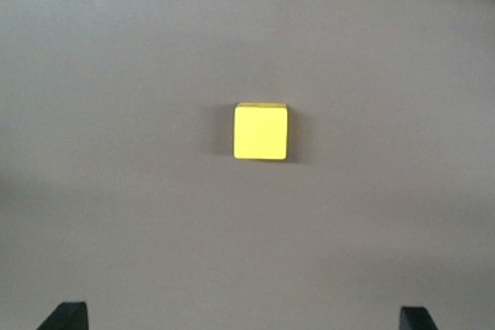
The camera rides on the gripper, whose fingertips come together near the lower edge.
According to the wrist camera, the small bright yellow cube sits relative to the claw's center line at 0.6 inches up.
